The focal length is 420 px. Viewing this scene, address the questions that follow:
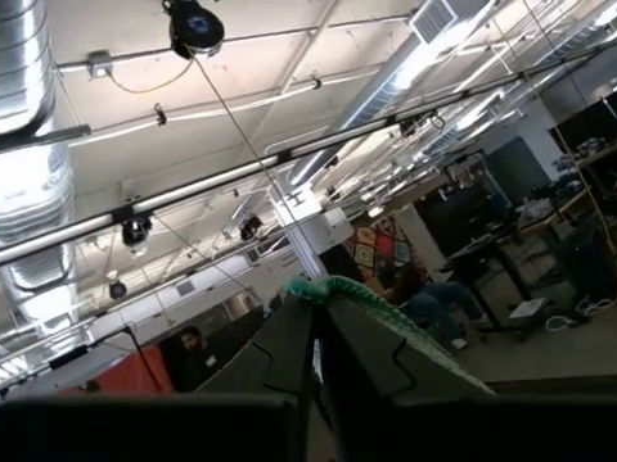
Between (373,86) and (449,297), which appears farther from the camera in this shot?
(449,297)

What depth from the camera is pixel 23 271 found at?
10.592 ft

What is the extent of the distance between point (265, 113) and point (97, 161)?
5.447 ft

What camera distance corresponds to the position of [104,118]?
2.89 m

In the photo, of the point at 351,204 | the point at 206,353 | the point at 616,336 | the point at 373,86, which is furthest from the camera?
the point at 351,204

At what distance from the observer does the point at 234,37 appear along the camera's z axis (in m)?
2.99

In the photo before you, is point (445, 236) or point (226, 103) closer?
point (226, 103)

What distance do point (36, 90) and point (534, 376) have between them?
3.81 metres

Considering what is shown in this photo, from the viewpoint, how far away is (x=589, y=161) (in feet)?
17.30

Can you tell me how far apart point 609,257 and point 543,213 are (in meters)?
0.81

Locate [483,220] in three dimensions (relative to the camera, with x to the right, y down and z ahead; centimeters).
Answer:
(186.0, -11.6, 458.7)

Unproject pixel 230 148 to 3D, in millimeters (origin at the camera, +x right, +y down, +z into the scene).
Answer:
(-821, -866, 4313)

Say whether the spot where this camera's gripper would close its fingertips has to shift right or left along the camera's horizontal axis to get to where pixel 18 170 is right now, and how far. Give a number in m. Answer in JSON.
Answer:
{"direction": "left", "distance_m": 1.520}

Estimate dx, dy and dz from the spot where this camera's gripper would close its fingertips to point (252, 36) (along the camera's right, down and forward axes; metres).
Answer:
(-0.426, -1.477, 2.983)

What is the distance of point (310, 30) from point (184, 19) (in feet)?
4.94

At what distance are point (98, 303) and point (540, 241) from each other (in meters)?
5.28

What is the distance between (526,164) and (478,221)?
1438 mm

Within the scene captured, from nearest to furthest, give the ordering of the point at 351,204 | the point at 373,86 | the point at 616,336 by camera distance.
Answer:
1. the point at 616,336
2. the point at 373,86
3. the point at 351,204

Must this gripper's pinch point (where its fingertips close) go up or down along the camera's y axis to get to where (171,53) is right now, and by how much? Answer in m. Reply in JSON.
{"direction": "up", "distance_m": 1.223}

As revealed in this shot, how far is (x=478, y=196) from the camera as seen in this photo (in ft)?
15.17

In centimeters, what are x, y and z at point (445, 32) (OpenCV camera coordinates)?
(116.6, -170.6, 366.7)

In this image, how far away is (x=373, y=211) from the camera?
5.84 meters

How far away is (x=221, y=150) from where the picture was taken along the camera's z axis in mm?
4258

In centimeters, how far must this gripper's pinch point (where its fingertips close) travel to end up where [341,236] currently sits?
569.0

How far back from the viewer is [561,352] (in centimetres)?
354.2

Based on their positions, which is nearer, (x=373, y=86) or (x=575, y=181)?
(x=373, y=86)

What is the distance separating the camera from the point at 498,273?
538.5cm
